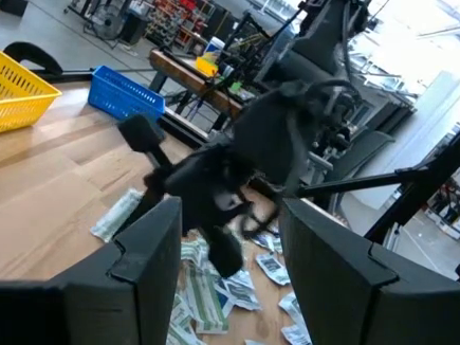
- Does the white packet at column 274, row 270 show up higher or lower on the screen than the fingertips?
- Lower
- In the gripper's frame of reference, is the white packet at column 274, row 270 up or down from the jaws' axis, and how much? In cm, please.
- Down by 26.5 cm
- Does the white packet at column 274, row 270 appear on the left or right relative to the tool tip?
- Right
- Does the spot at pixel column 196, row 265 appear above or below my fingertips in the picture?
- Below
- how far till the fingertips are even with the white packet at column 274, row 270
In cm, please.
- Approximately 31.2 cm
